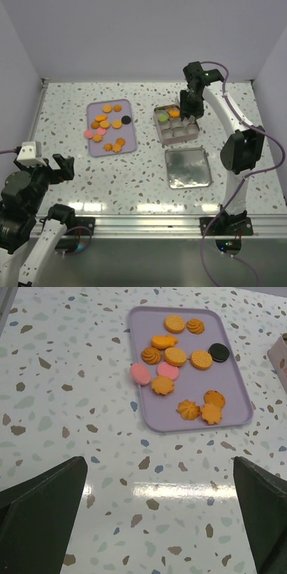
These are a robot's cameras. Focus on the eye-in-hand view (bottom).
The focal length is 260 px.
| the lilac tray @ (234, 391) side relative to gripper (left/right) | right |
